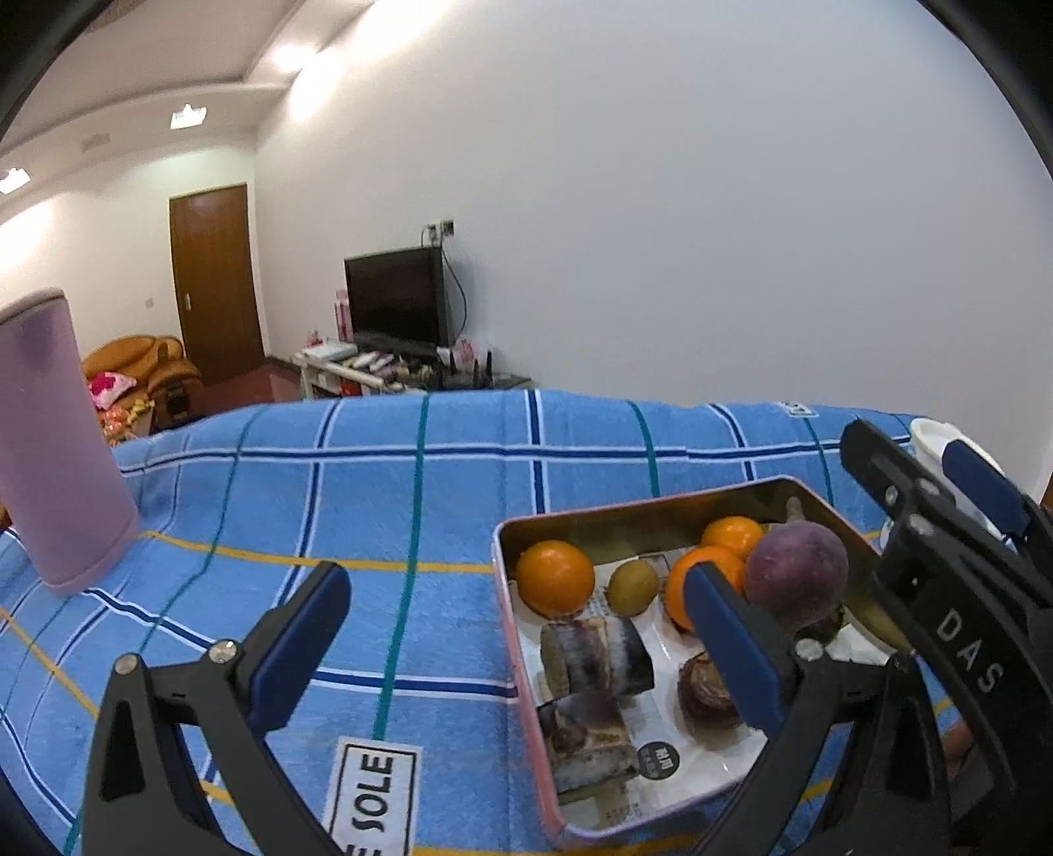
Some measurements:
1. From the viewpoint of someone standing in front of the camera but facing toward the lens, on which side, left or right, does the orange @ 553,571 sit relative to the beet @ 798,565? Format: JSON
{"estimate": "right"}
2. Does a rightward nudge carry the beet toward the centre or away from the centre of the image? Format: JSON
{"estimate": "away from the centre"}
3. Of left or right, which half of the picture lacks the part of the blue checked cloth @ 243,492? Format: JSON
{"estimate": "right"}
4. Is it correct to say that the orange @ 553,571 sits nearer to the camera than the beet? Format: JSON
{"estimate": "no"}
